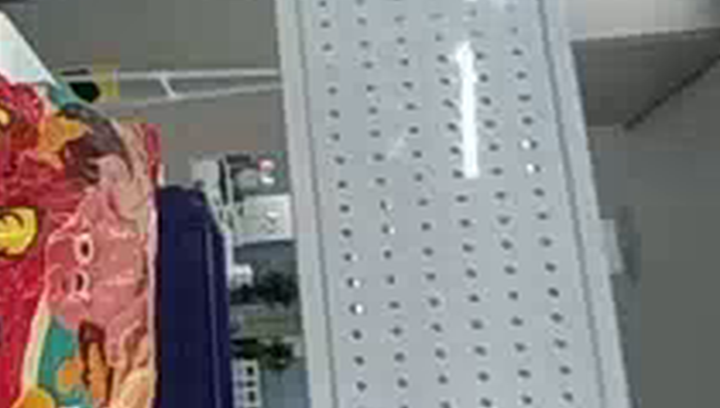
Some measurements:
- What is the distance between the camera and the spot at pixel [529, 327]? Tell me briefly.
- Relative to the camera, the spot at pixel [529, 327] sits at a depth of 48.3 centimeters.
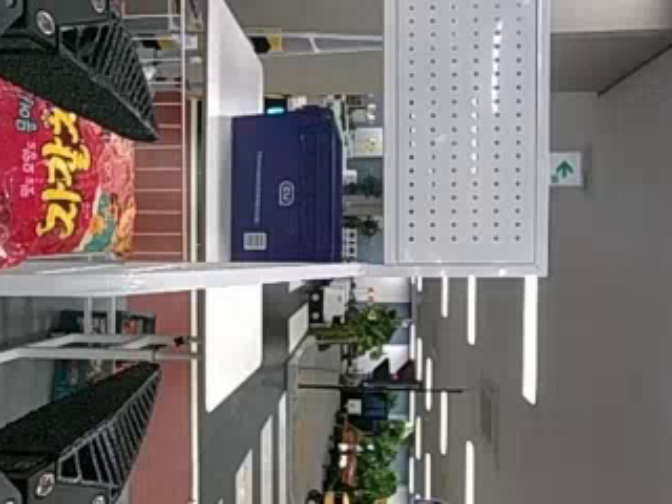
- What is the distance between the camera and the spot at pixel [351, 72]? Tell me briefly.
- Relative to the camera, the spot at pixel [351, 72] sits at a depth of 254.6 centimeters.
